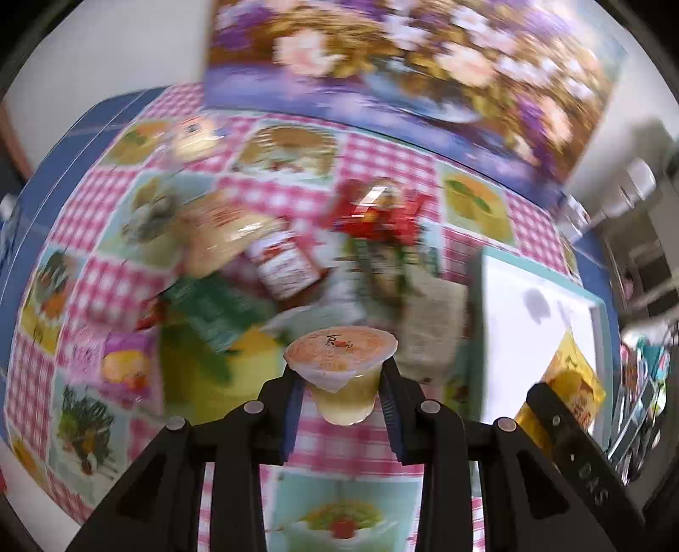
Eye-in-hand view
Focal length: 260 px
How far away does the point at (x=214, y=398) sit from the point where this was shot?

around 16.7 cm

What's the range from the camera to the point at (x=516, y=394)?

around 20.2 cm

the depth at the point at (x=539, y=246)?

around 29.2 cm

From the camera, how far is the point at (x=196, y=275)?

around 15.2 cm

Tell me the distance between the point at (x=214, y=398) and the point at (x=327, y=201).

around 20.5 cm

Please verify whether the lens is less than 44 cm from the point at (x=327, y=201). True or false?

true

